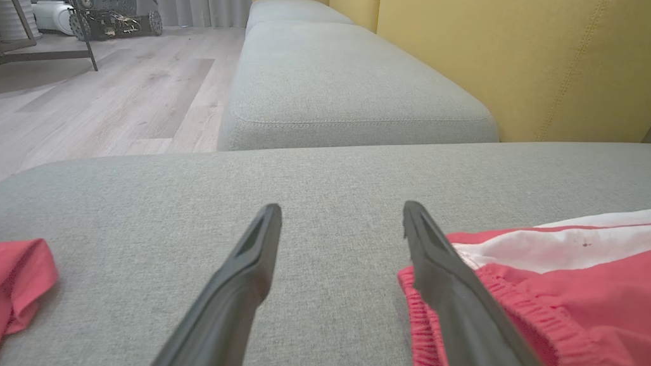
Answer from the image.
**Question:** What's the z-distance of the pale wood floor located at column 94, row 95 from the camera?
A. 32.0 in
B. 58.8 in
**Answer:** B.

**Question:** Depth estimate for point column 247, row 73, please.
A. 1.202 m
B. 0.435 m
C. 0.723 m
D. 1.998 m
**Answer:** C.

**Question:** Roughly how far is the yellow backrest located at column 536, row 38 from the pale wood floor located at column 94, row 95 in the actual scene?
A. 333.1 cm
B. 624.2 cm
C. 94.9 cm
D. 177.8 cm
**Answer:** D.

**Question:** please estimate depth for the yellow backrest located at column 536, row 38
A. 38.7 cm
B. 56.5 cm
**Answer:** B.

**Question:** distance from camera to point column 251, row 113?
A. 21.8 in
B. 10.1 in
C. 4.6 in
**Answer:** A.

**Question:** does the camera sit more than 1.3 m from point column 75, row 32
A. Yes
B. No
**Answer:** A.

